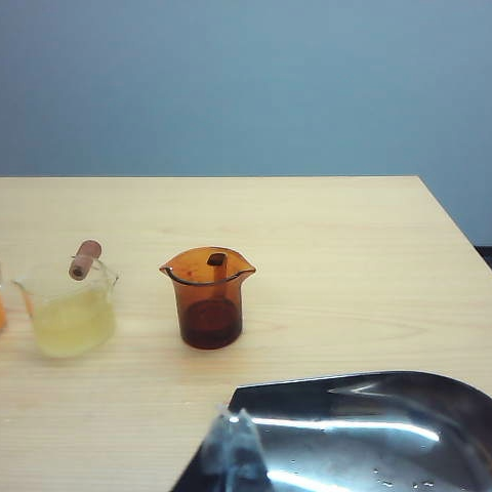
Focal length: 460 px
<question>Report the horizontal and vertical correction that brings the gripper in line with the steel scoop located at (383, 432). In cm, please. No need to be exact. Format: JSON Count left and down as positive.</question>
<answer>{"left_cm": -6, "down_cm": 13}</answer>
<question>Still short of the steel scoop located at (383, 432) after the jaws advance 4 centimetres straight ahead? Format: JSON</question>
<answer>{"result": true}</answer>
